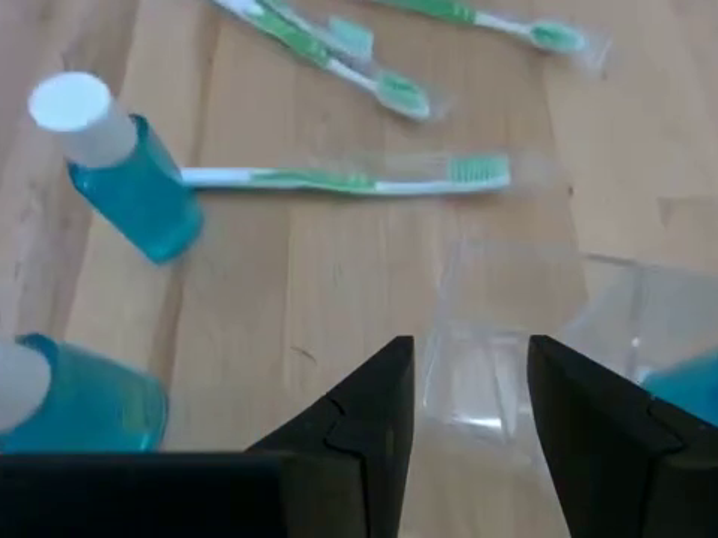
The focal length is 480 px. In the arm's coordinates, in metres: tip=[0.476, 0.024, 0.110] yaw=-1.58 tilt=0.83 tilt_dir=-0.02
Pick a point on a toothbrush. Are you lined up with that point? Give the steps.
Toothbrush: pixel (400, 94)
Going straight down, the gripper lands at: (445, 425)
Error right in the image ≈ -0.022 m
Error up in the image ≈ 0.163 m
Image right, in the arm's axes = (cos(yaw), sin(yaw)) = (cos(-1.58), sin(-1.58)) = (-0.009, -1.000)
Image up, in the arm's axes = (-sin(yaw), cos(yaw)) = (1.000, -0.009)
Move = error right * image right + error up * image up = -0.022 * (-0.009, -1.000) + 0.163 * (1.000, -0.009) = (0.163, 0.021) m
New position = tip + move = (0.476, 0.024) + (0.163, 0.021) = (0.639, 0.045) m
Length of the move = sqrt(0.163^2 + 0.021^2) = 0.164 m
Lined up (within 0.02 m)? 0.164 >= 0.02, so no
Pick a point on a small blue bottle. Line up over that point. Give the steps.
Small blue bottle: pixel (124, 171)
Going straight down, the gripper lands at: (445, 425)
Error right in the image ≈ -0.114 m
Error up in the image ≈ 0.072 m
Image right, in the arm's axes = (cos(yaw), sin(yaw)) = (cos(-1.58), sin(-1.58)) = (-0.009, -1.000)
Image up, in the arm's axes = (-sin(yaw), cos(yaw)) = (1.000, -0.009)
Move = error right * image right + error up * image up = -0.114 * (-0.009, -1.000) + 0.072 * (1.000, -0.009) = (0.073, 0.113) m
New position = tip + move = (0.476, 0.024) + (0.073, 0.113) = (0.549, 0.137) m
Length of the move = sqrt(0.073^2 + 0.113^2) = 0.135 m
Already lined up (within 0.02 m)? 0.135 >= 0.02, so no
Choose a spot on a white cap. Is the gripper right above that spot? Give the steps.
White cap: pixel (78, 112)
Going straight down, the gripper lands at: (445, 425)
Error right in the image ≈ -0.116 m
Error up in the image ≈ 0.075 m
Image right, in the arm's axes = (cos(yaw), sin(yaw)) = (cos(-1.58), sin(-1.58)) = (-0.009, -1.000)
Image up, in the arm's axes = (-sin(yaw), cos(yaw)) = (1.000, -0.009)
Move = error right * image right + error up * image up = -0.116 * (-0.009, -1.000) + 0.075 * (1.000, -0.009) = (0.076, 0.115) m
New position = tip + move = (0.476, 0.024) + (0.076, 0.115) = (0.552, 0.139) m
Length of the move = sqrt(0.076^2 + 0.115^2) = 0.138 m
Lined up (within 0.02 m)? 0.138 >= 0.02, so no
